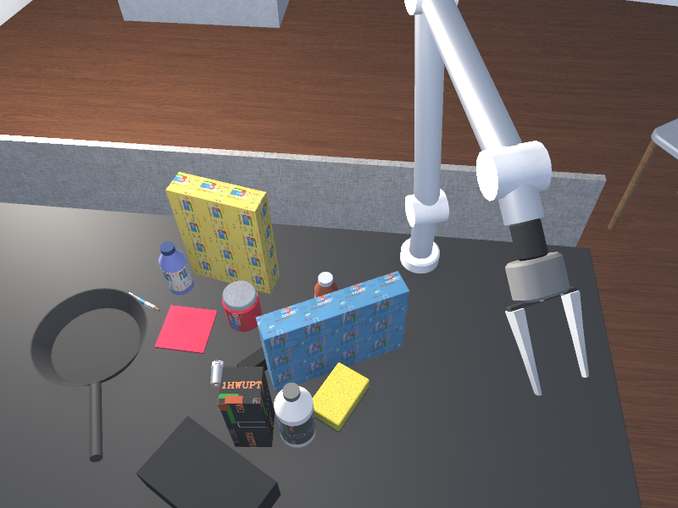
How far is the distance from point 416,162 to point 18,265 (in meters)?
0.98

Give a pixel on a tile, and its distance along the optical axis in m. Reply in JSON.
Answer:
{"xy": [186, 329], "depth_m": 1.268}

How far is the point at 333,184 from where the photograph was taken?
57.87 inches

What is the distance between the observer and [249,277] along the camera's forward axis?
1304 millimetres

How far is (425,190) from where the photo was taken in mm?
1196

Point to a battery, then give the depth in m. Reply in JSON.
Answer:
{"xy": [216, 373], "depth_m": 1.175}

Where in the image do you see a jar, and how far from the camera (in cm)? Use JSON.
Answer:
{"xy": [241, 306], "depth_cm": 119.5}

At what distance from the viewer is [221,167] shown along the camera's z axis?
1471mm

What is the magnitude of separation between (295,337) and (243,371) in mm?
112

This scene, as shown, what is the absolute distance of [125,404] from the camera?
116.5cm

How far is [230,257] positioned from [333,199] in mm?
363

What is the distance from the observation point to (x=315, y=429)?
1115mm

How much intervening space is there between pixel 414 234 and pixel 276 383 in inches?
17.44

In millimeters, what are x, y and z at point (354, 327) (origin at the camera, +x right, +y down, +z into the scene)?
(30, 139, 1100)

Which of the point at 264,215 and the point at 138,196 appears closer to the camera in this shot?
the point at 264,215

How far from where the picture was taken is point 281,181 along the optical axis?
1.49 meters

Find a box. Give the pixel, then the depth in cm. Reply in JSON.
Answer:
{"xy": [334, 329], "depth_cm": 107.9}

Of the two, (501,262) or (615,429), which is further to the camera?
(501,262)

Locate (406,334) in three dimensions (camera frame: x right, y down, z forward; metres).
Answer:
(0.146, 0.175, 1.256)

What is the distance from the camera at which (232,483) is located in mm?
992
